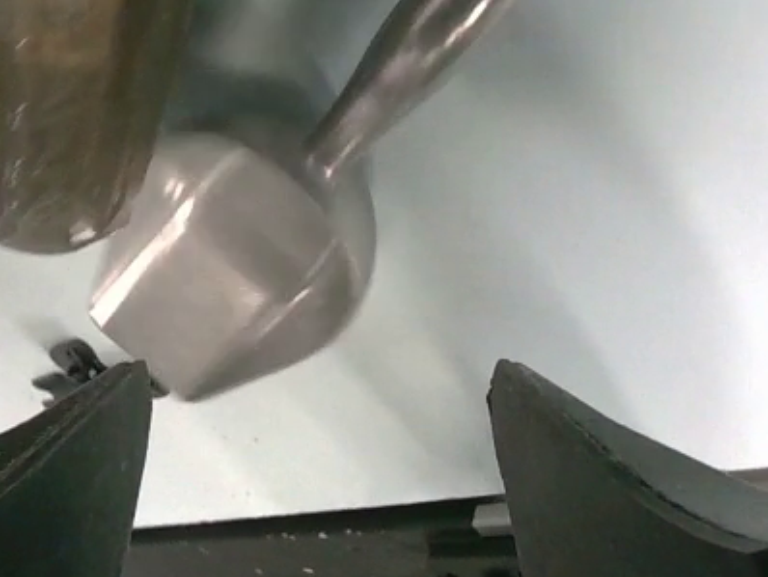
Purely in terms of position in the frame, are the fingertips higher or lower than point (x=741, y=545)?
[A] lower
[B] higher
B
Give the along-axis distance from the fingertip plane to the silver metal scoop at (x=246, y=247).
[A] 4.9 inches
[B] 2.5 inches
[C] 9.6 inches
B
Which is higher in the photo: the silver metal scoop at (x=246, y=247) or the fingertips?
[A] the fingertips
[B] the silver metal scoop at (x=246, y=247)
B
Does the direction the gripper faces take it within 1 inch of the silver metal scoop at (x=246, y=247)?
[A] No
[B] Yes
A
